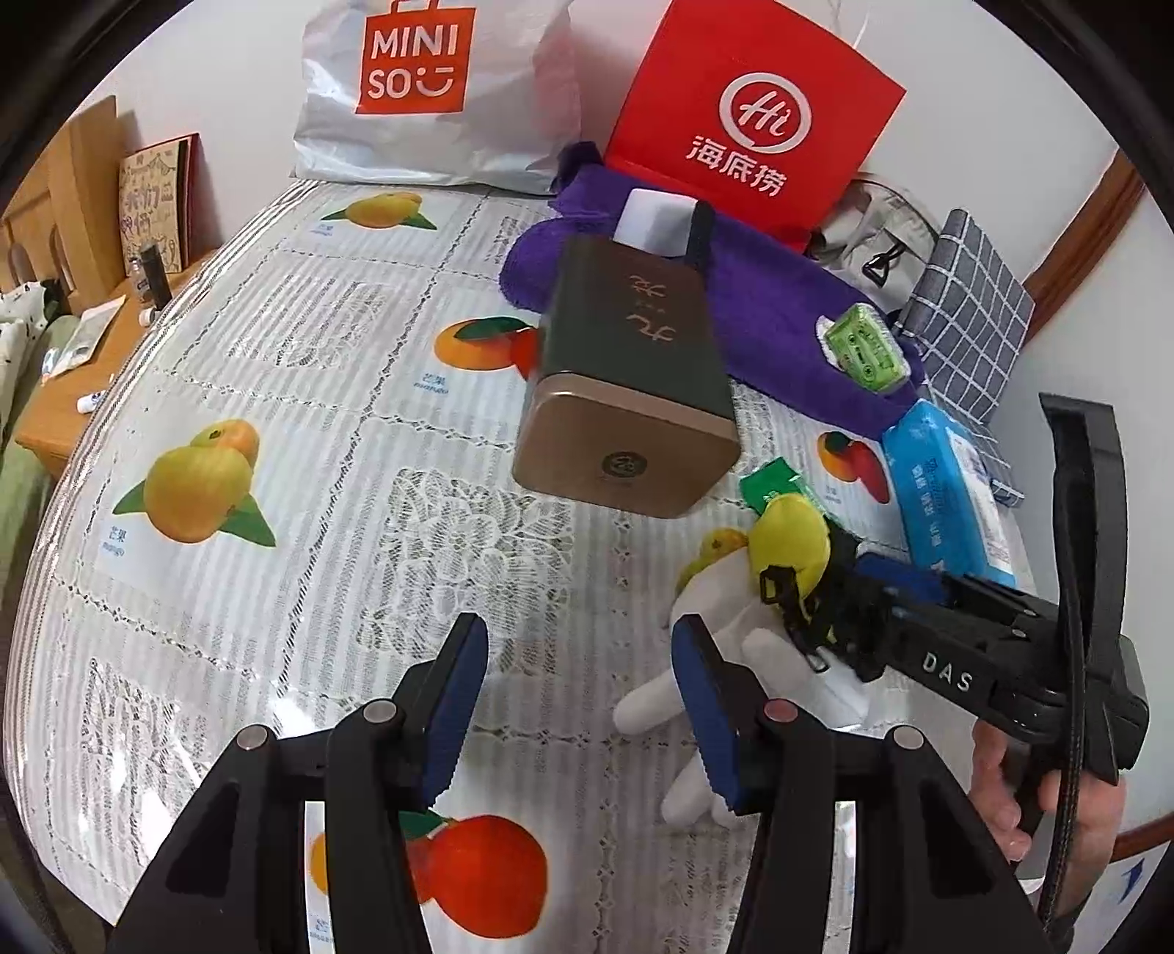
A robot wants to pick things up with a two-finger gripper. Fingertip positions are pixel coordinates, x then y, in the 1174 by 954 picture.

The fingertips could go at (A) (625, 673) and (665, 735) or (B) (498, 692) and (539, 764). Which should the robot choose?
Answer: A

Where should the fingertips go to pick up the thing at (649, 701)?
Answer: [[608, 671], [668, 746]]

